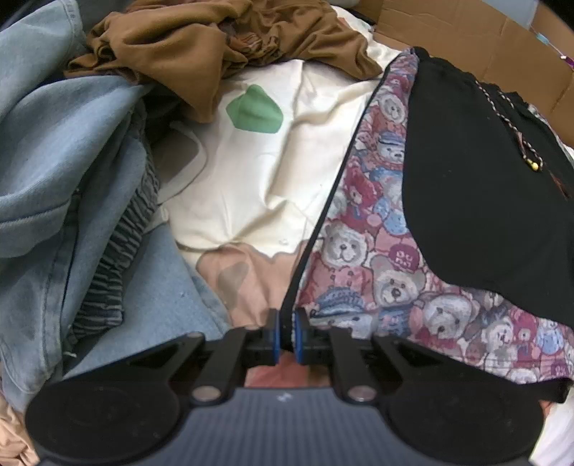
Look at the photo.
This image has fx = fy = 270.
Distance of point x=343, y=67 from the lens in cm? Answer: About 28.0 centimetres
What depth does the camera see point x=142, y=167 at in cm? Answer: About 14.5 centimetres
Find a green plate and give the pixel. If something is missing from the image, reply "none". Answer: none
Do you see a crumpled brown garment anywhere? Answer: Yep
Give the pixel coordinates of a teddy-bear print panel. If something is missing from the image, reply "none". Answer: x=362, y=251
